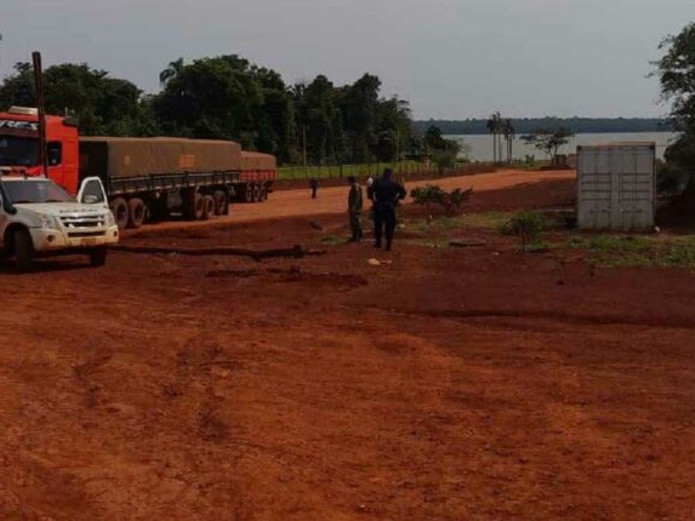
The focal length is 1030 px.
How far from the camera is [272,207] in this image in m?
44.0

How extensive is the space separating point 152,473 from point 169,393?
2.36 m

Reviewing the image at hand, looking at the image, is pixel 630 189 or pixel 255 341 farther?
pixel 630 189

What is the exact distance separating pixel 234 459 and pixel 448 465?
4.51 ft

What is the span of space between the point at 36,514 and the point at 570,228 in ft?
78.5

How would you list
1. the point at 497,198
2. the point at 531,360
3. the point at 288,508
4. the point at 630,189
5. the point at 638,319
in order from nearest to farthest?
the point at 288,508, the point at 531,360, the point at 638,319, the point at 630,189, the point at 497,198

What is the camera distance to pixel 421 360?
1028cm

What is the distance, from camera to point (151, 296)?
15042mm

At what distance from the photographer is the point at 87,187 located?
19835mm

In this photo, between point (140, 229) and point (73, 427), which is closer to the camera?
point (73, 427)

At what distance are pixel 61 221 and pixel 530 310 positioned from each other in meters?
8.40

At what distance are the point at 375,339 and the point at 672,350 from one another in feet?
10.4

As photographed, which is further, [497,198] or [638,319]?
[497,198]

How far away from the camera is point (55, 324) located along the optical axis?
480 inches

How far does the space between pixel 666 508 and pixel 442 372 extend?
4.04m

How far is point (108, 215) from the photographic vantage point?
18430 mm

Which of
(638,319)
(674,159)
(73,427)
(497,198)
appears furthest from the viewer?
(497,198)

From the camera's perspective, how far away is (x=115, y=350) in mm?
10597

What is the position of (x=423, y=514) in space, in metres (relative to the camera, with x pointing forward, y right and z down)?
(5.64, 0.42, 1.39)

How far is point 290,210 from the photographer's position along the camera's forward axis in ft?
136

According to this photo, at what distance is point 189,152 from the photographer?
36.1 m

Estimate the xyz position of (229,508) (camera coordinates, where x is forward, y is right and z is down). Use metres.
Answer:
(5.72, -0.65, 1.38)

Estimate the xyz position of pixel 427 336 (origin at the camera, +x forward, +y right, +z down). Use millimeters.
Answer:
(11814, 917, 868)
